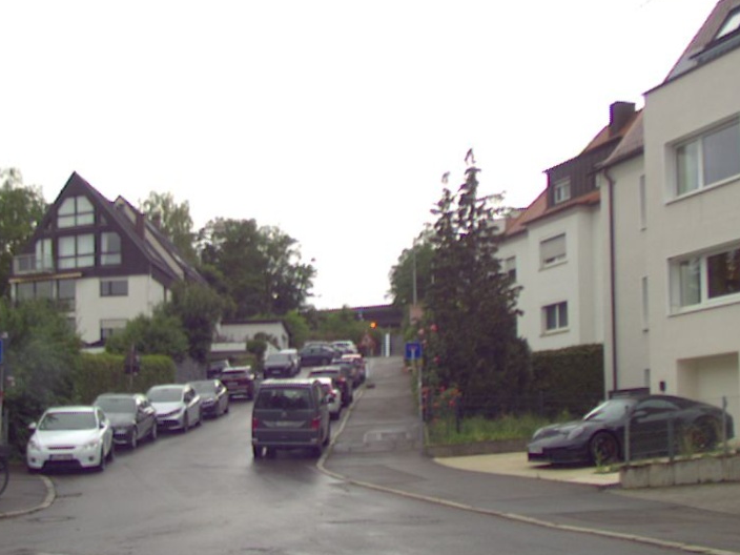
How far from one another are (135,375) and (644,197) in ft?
57.8

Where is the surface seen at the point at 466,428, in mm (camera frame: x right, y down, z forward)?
(2493, 3900, 28072)

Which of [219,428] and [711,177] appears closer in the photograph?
[711,177]

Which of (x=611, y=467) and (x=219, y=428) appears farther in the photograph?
(x=219, y=428)

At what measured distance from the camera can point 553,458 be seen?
850 inches

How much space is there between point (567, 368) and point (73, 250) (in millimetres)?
43020

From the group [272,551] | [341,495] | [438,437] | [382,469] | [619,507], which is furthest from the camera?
[438,437]

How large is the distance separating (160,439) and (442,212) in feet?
38.1

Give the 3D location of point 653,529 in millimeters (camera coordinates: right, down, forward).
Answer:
(3412, 3001, 13063)

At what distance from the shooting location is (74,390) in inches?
1156

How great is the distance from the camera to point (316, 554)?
11.3 metres

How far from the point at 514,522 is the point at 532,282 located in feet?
114

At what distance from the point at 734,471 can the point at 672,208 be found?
12.2 m

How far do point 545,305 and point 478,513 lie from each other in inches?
1281

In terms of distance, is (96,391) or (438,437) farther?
(96,391)

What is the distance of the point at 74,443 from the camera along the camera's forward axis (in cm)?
2349

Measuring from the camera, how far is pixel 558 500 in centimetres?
1719

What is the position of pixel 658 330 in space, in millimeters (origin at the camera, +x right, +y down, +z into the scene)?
(7768, 1486, 29982)

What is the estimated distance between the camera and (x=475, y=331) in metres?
32.4

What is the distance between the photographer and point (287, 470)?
88.1ft

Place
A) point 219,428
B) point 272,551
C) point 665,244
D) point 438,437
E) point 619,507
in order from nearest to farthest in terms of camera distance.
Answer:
point 272,551
point 619,507
point 438,437
point 665,244
point 219,428

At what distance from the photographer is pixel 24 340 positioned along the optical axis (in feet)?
90.0

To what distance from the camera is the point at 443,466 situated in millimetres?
24783
